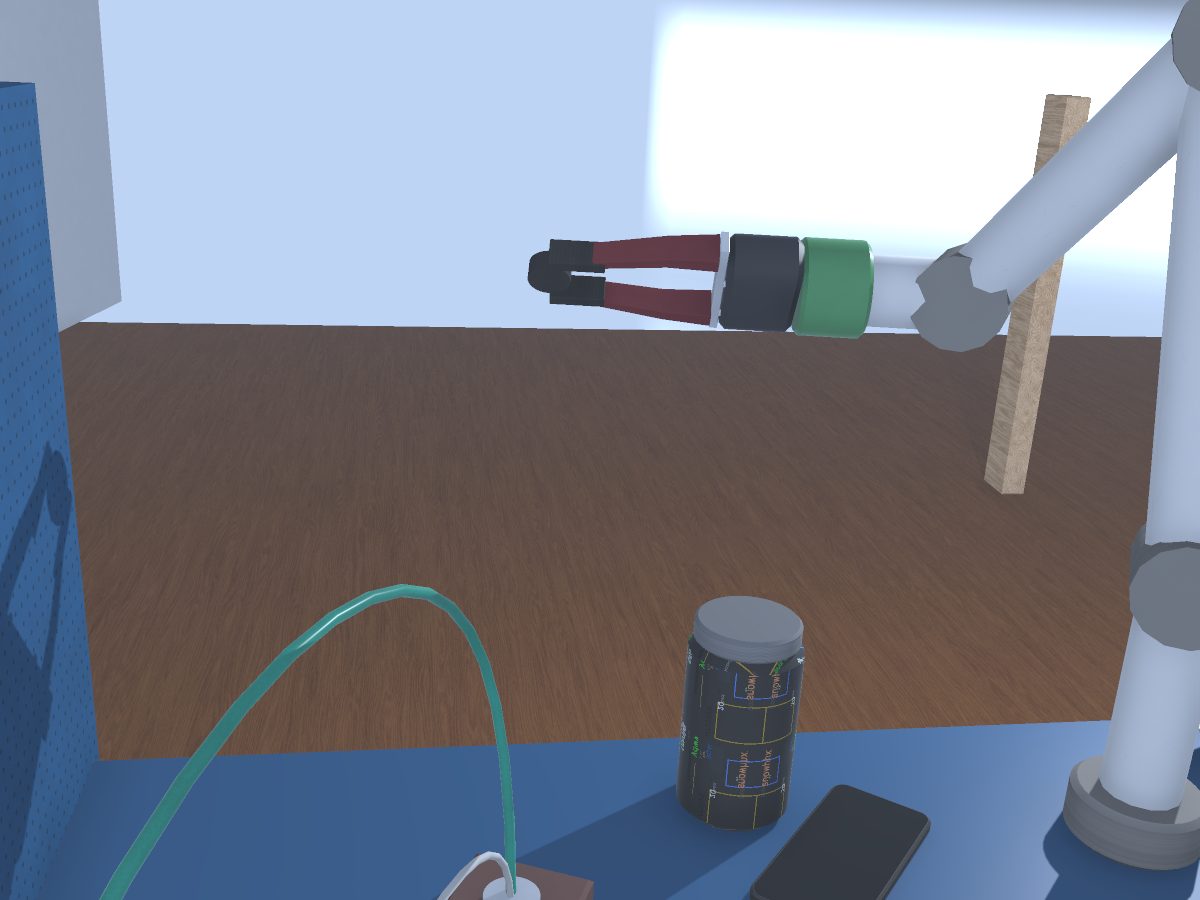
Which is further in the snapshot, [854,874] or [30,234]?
[854,874]

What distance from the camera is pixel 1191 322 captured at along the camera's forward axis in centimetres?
68.7

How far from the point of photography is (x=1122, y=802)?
2.554 ft

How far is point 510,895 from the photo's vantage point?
52.0cm

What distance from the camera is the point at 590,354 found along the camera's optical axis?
15.882ft

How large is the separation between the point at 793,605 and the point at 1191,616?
2065mm

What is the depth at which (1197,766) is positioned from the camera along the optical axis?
88.7 centimetres

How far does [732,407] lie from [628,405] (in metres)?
0.36

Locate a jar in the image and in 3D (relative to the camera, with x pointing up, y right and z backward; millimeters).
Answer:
(740, 712), at (-162, 87, -753)

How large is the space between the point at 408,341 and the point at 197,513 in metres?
1.91

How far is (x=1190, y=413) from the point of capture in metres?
0.70

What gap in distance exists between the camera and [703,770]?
2.545 ft

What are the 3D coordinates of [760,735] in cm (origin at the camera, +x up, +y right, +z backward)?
(-17.7, 10.0, -75.8)

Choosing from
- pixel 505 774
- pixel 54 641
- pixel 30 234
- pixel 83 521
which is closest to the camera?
pixel 505 774

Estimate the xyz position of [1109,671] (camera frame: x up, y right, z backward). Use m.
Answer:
(-0.461, 1.061, -2.542)

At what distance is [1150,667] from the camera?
0.75 metres

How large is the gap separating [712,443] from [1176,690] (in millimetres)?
3109

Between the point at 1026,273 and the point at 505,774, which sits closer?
the point at 505,774
